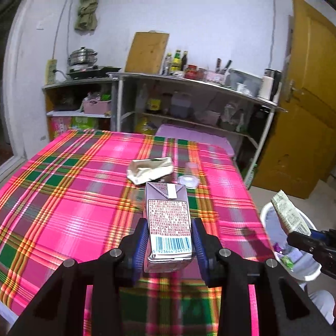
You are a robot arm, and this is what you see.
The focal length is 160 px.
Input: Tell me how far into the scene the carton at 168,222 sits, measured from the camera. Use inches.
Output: 4.5 in.
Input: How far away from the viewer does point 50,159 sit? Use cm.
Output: 34.4 cm.
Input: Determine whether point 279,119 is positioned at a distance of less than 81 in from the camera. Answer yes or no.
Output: Yes.
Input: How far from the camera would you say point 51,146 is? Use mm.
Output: 405 mm.
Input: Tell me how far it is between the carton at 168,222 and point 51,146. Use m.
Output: 0.486 m.
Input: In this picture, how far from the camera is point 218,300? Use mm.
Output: 137 mm.
